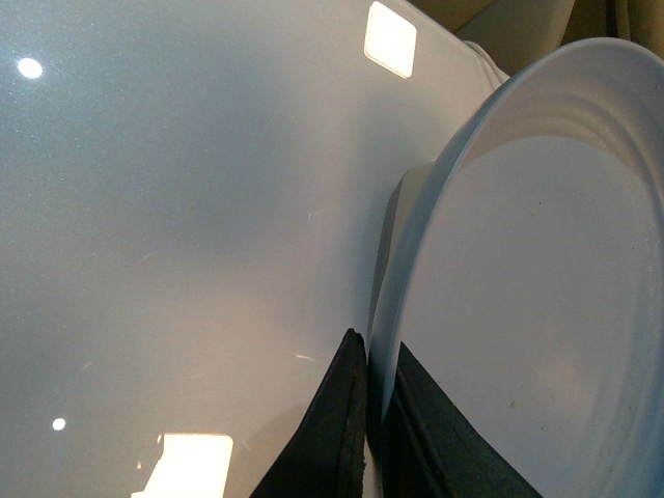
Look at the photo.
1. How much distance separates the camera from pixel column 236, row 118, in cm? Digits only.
38.8
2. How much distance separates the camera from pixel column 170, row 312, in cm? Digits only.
33.3
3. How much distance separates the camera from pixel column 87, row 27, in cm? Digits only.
32.7
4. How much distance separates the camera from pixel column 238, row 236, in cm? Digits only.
37.3
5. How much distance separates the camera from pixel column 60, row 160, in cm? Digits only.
30.4
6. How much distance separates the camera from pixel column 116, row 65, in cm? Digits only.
33.5
